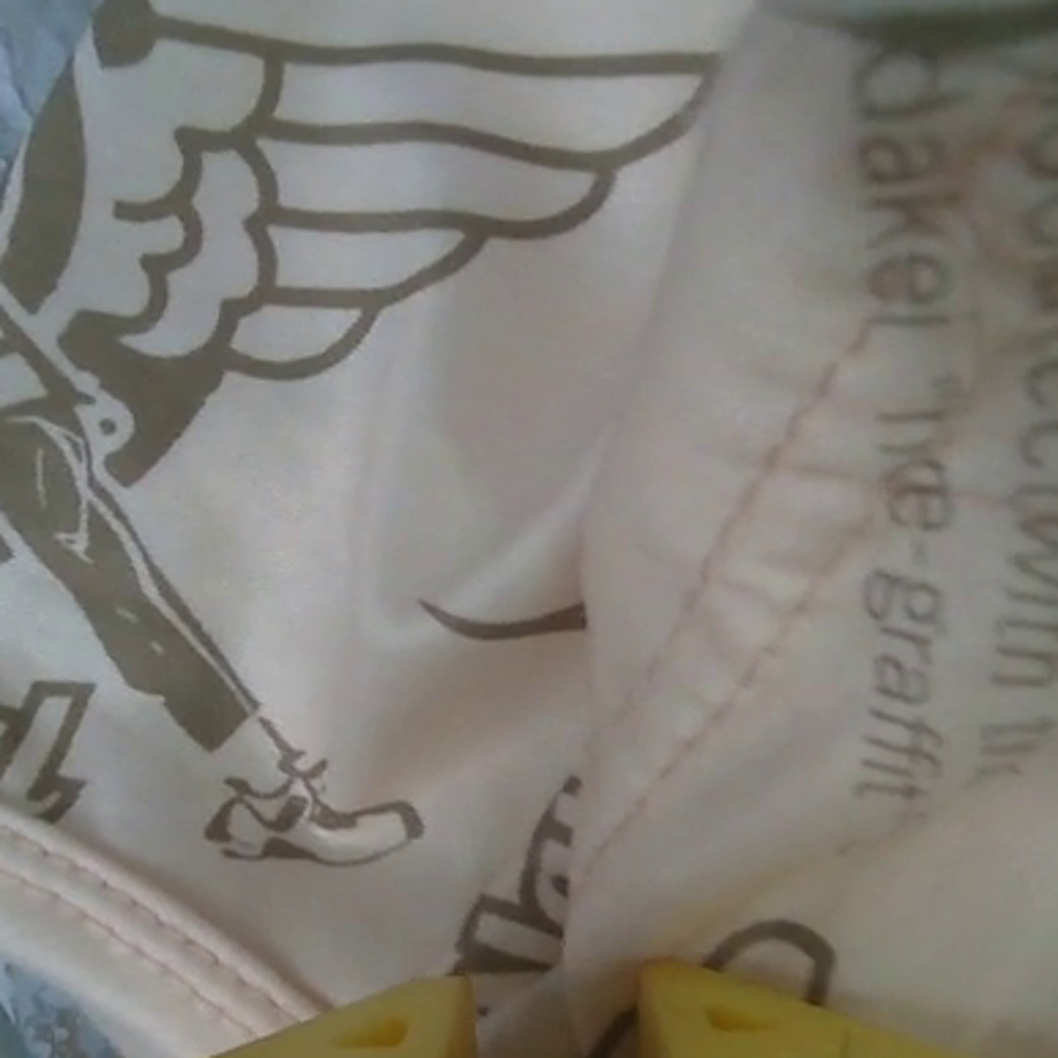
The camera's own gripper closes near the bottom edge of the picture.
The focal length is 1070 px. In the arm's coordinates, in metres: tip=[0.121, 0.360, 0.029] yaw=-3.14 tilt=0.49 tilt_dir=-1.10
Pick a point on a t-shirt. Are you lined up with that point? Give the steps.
T-shirt: pixel (405, 373)
Going straight down, the gripper lands at: (557, 1023)
Gap right in the picture ≈ -0.016 m
Gap up in the picture ≈ 0.059 m
Picture right, in the arm's axes = (cos(yaw), sin(yaw)) = (cos(-3.14), sin(-3.14)) = (-1.000, -0.002)
Picture up, in the arm's axes = (-sin(yaw), cos(yaw)) = (0.002, -1.000)
Move = gap right × picture right + gap up × picture up = -0.016 × (-1.000, -0.002) + 0.059 × (0.002, -1.000) = (0.016, -0.059) m
Goal = tip + move = (0.121, 0.360) + (0.016, -0.059) = (0.137, 0.301) m
Length of the move = √(0.016² + (-0.059)²) = 0.061 m
Lined up (within 0.02 m)? 0.061 ≥ 0.02, so no
